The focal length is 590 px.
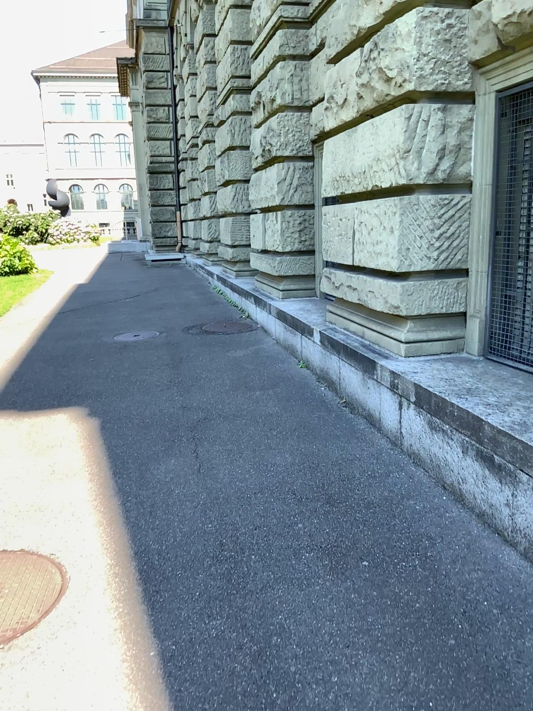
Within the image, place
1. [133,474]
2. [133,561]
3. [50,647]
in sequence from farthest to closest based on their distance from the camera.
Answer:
1. [133,474]
2. [133,561]
3. [50,647]

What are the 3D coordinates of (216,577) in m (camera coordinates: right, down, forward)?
(-0.19, 0.92, 2.36)

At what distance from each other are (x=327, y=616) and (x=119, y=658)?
721 millimetres

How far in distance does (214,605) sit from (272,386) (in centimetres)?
268

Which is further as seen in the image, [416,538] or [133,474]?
[133,474]

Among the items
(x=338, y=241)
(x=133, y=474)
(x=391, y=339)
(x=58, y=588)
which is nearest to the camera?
(x=58, y=588)

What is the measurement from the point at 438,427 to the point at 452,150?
5.49ft

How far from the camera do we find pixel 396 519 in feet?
8.90

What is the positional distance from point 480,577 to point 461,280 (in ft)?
6.38

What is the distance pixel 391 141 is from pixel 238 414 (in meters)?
2.08

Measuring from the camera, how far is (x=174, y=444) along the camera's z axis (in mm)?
3768

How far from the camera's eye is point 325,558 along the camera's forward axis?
244cm

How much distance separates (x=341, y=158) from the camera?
13.9 ft

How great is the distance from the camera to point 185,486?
318 centimetres

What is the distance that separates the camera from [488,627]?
2008mm

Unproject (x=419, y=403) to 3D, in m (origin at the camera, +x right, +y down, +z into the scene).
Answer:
(0.83, 0.30, 3.20)

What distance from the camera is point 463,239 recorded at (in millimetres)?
3600

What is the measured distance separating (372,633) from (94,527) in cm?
141

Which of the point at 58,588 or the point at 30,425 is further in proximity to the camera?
the point at 30,425

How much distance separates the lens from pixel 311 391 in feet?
15.2

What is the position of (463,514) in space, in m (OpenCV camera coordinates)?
(0.92, 0.77, 2.75)

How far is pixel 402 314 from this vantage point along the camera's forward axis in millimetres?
3711

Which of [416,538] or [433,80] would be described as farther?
[433,80]
